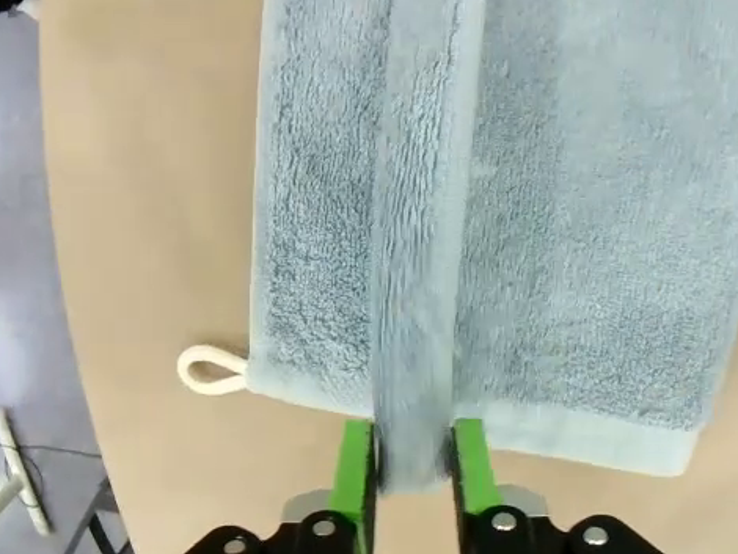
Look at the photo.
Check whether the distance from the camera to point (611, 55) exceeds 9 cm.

Yes.

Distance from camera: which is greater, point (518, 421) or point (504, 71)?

point (518, 421)

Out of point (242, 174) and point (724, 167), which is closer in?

point (724, 167)

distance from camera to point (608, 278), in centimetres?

18.1

